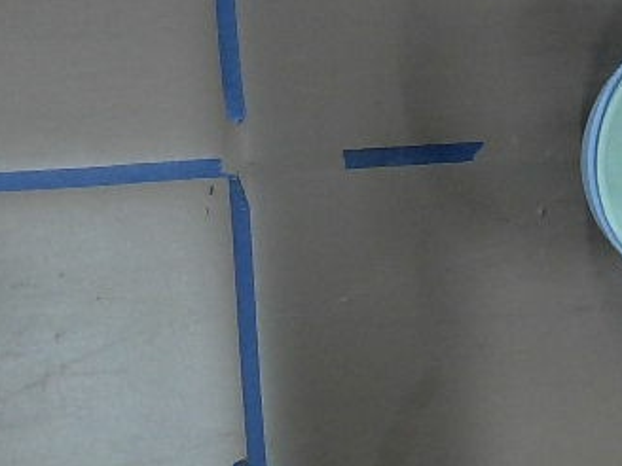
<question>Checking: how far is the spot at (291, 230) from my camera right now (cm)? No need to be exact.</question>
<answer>around 46 cm</answer>
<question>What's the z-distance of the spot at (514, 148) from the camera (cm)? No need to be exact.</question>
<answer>around 46 cm</answer>
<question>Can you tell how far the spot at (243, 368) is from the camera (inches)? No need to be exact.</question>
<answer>around 18 in</answer>
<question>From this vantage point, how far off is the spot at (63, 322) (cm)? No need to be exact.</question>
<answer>around 46 cm</answer>
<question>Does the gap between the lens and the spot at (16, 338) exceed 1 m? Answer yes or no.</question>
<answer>no</answer>
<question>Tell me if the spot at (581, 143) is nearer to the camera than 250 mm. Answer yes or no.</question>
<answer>no</answer>
